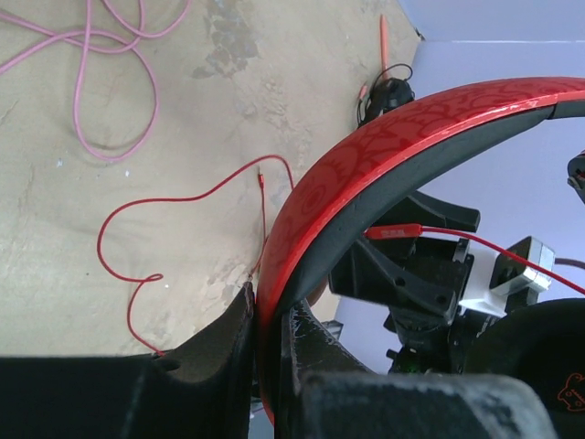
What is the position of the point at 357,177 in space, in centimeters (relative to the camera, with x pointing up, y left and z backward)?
(1.1, -1.7, -10.0)

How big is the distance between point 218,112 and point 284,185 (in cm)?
19.1

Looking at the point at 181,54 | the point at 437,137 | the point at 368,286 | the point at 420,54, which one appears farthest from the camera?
the point at 420,54

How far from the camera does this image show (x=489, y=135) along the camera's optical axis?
9.9cm

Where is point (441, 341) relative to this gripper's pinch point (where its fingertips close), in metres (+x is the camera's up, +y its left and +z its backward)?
(-0.093, -0.152, -0.232)

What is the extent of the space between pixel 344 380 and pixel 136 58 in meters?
0.454

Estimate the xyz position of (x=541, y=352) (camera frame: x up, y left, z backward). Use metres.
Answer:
(-0.059, -0.111, -0.171)

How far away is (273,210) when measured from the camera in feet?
2.185

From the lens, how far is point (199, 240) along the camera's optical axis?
0.553 m

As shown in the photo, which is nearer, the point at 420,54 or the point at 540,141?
the point at 540,141

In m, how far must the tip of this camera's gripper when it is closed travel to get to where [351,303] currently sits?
0.864

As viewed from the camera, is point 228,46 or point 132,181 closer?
point 132,181

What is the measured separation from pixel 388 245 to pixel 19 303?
0.364 meters

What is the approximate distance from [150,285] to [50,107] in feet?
0.786

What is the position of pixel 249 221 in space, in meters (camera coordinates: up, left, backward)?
(-0.004, 0.067, -0.624)

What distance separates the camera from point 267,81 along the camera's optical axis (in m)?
0.572

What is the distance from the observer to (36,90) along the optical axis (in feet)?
1.151

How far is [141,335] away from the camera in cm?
51.6

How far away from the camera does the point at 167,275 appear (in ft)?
1.722

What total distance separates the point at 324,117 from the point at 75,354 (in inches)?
20.57

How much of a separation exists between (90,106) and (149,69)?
0.077 metres

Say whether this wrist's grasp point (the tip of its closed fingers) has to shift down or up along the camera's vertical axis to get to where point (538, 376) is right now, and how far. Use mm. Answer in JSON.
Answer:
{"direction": "down", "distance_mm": 41}

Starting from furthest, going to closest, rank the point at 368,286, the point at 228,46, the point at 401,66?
the point at 401,66, the point at 228,46, the point at 368,286

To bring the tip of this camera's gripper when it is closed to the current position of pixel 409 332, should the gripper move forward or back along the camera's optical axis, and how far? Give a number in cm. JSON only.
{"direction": "forward", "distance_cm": 22.9}

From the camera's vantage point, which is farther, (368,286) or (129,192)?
(129,192)

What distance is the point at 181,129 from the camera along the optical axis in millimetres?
480

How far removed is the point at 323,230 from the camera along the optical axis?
103 millimetres
